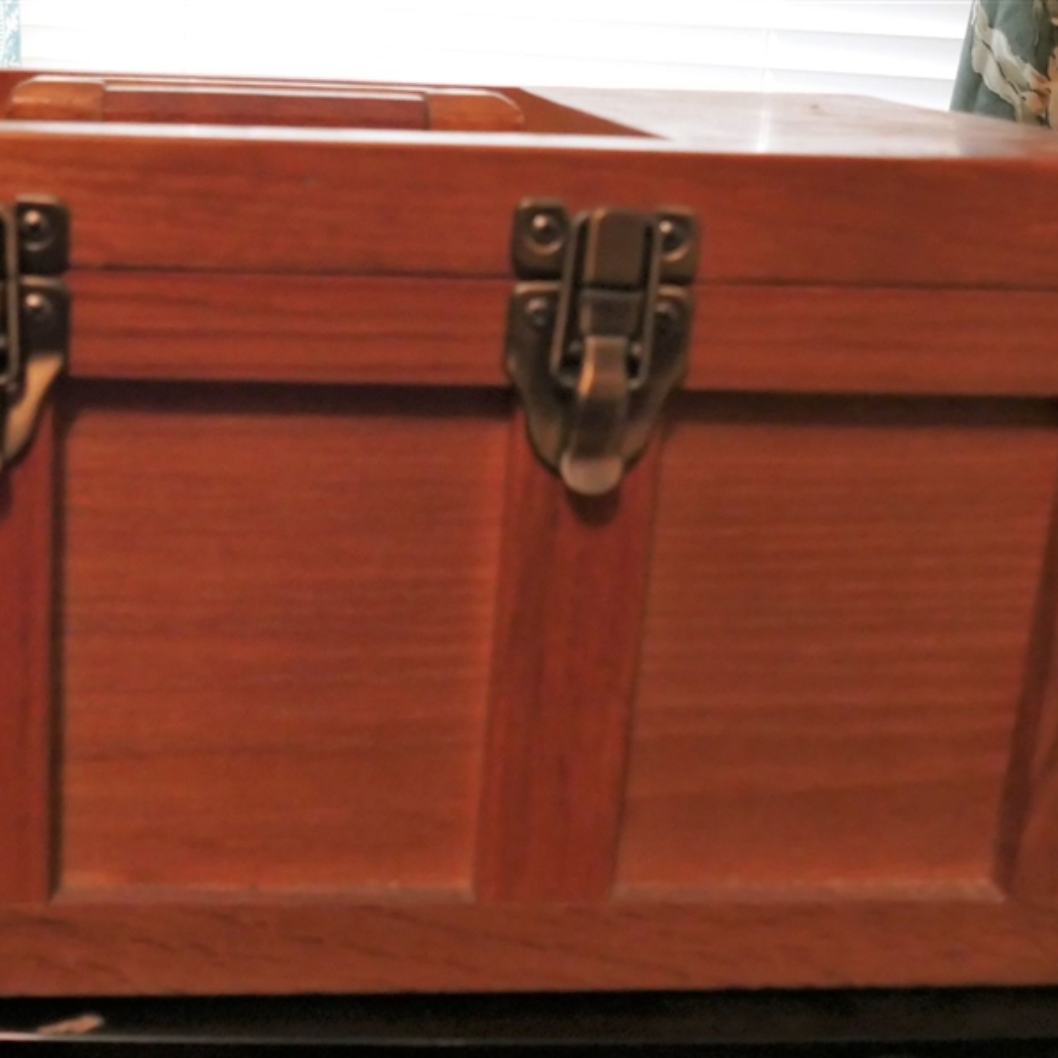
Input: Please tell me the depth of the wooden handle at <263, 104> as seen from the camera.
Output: The wooden handle at <263, 104> sits about 64.6 cm away.
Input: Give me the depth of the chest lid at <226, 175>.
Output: It's 47.5 cm away.
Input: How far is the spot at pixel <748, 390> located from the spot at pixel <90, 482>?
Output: It comes to 15.5 cm.
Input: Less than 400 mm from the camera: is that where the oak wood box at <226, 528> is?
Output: no
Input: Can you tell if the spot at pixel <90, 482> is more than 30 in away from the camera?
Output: no
